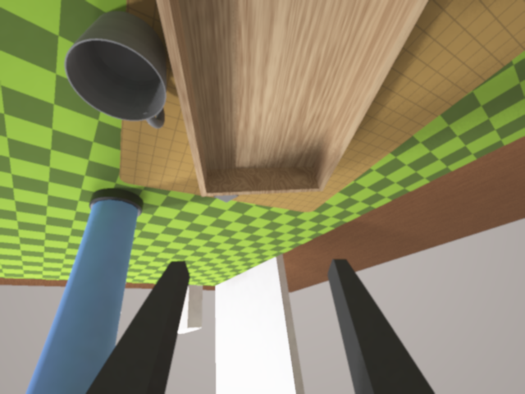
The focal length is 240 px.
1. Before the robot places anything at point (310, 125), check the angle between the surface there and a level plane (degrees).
0
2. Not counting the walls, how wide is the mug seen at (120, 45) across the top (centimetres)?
8
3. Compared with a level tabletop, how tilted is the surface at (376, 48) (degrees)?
90
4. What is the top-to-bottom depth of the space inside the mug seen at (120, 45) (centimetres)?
6
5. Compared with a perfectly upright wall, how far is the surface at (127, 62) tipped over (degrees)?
90
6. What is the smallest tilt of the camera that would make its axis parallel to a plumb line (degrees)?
59
